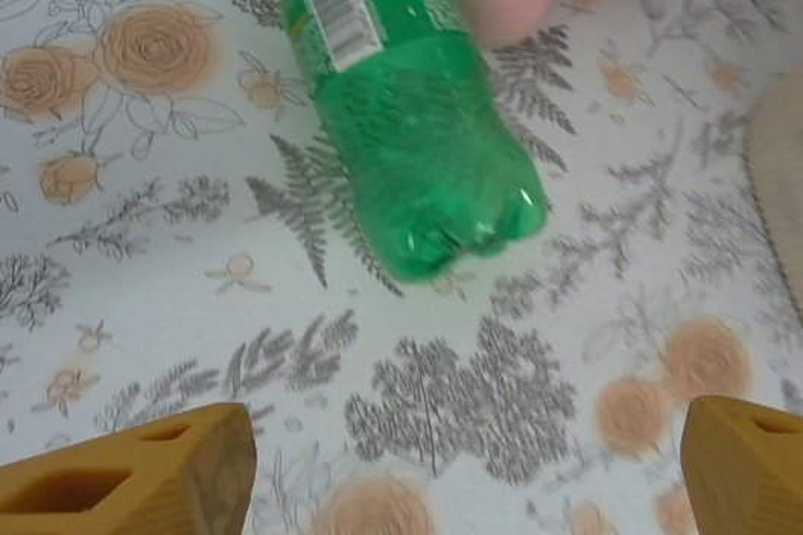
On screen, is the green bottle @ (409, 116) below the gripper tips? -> no
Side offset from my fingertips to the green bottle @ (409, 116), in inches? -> left by 0.7
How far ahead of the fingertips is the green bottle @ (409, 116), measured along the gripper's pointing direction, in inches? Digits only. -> 4.3
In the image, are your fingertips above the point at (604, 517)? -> yes
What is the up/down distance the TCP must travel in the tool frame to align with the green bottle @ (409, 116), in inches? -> up by 0.7
